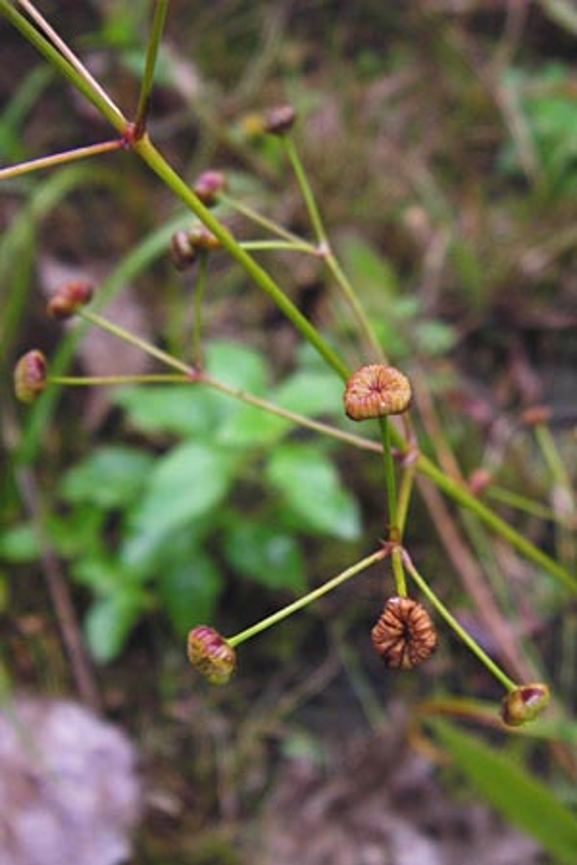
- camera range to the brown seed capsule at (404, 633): 13 cm
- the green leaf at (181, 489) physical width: 1 cm
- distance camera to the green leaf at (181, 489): 22 cm
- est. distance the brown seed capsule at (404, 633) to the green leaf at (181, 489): 10 cm
